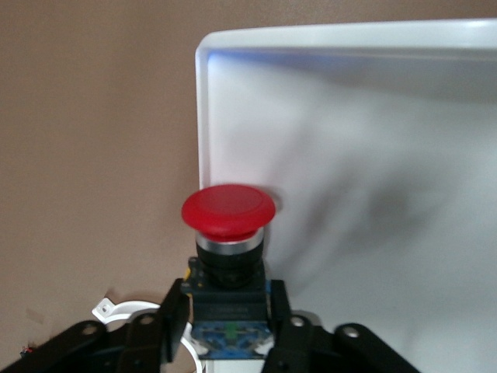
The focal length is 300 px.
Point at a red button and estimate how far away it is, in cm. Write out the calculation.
Location: (227, 213)
Edges: (182, 212), (274, 212)
Size in pixels = 274 - 182 = 92 px
Physical size ~ 3.9 cm
Distance = focal length * physical size / size in pixels = 300 * 3.9 / 92 = 12.7 cm
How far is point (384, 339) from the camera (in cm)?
17.5
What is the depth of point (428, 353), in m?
0.170
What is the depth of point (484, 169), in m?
0.123
